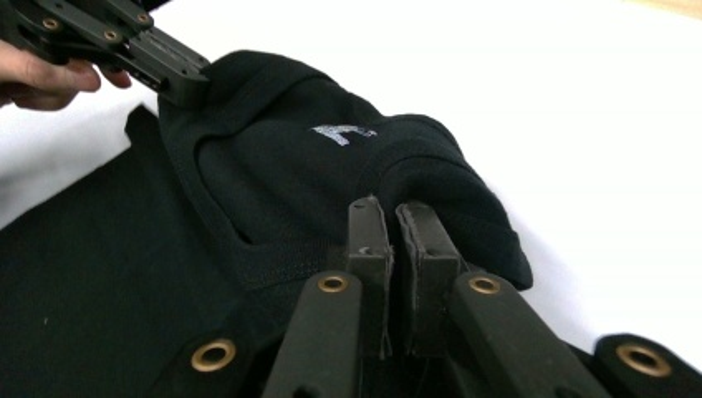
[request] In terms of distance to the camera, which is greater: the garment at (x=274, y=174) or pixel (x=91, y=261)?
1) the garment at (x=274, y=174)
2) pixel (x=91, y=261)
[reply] 2
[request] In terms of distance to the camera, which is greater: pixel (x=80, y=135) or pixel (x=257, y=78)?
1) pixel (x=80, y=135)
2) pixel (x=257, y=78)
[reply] 1
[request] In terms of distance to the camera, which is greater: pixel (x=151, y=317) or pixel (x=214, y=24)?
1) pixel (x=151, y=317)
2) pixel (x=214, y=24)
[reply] 2
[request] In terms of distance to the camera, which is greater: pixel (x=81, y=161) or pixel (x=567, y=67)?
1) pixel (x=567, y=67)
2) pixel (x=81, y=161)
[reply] 2
